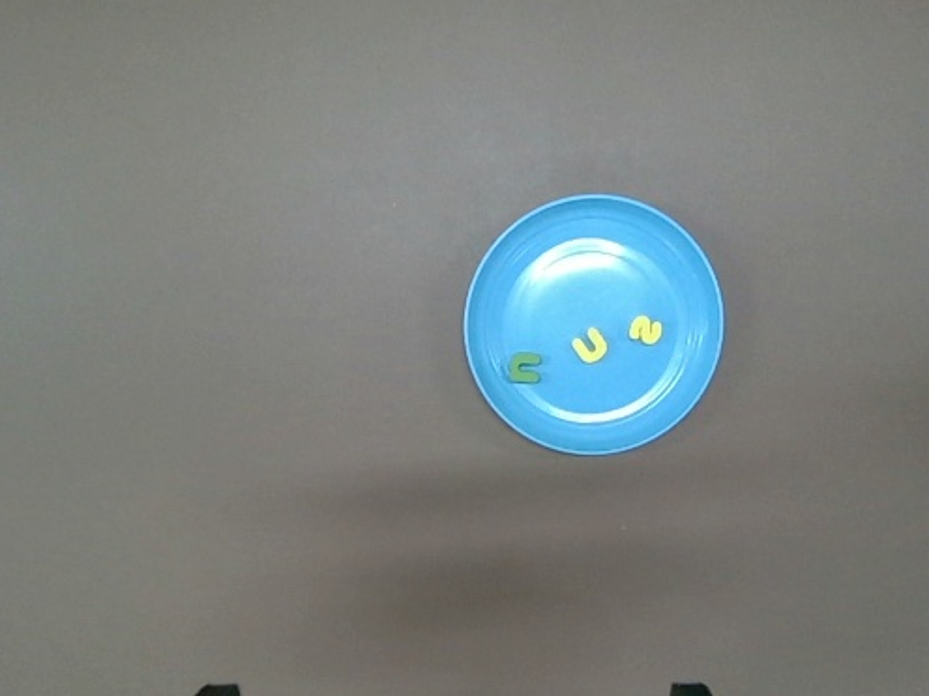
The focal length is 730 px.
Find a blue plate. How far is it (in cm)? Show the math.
Position in the image: (596, 304)
Endpoints: (593, 195), (593, 453)
Apparent span = 453 − 195 = 258 px
Actual span ≈ 19.6 cm
Distance from the camera = focal length × actual span / apparent span = 730 × 19.6 / 258 = 55.5 cm
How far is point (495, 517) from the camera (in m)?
0.602
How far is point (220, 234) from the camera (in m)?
0.564
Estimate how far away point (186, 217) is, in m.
0.562
